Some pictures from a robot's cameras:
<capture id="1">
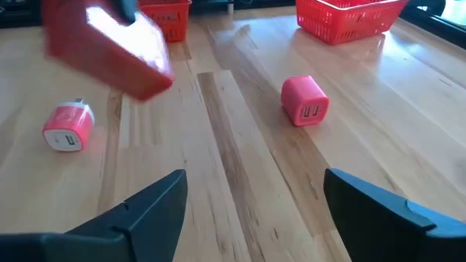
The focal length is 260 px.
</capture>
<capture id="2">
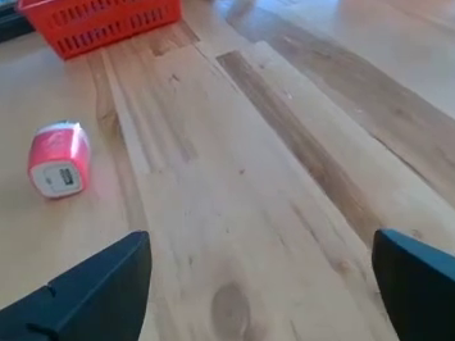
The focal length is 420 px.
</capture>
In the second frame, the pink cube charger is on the left.
